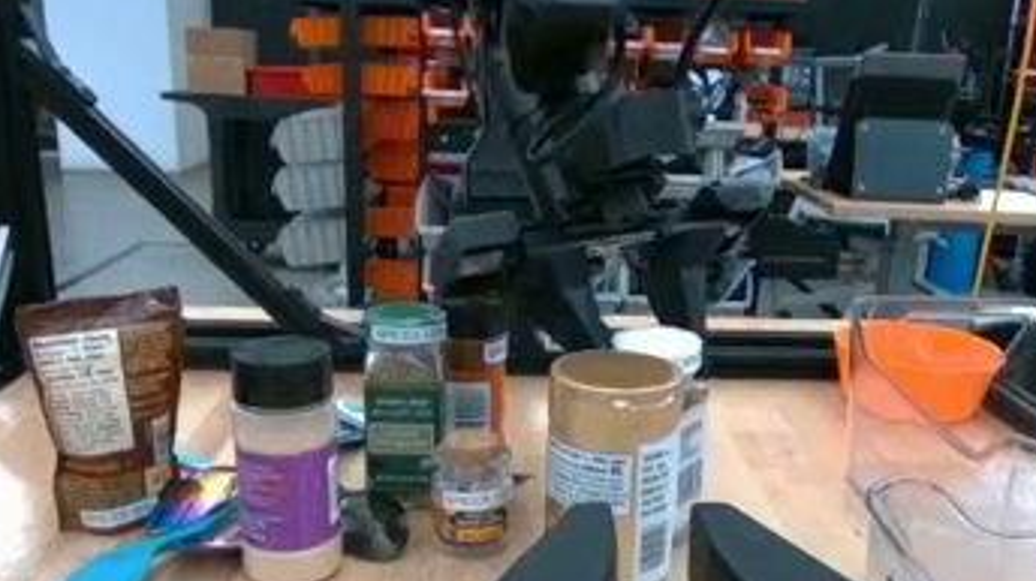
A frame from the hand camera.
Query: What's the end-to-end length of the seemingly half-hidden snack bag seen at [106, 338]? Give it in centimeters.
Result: 11.3 centimeters
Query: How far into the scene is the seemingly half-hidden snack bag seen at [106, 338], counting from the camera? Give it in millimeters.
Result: 466 millimeters
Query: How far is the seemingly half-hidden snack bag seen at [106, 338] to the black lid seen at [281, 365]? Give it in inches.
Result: 4.3 inches
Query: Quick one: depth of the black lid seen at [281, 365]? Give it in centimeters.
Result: 41.8 centimeters
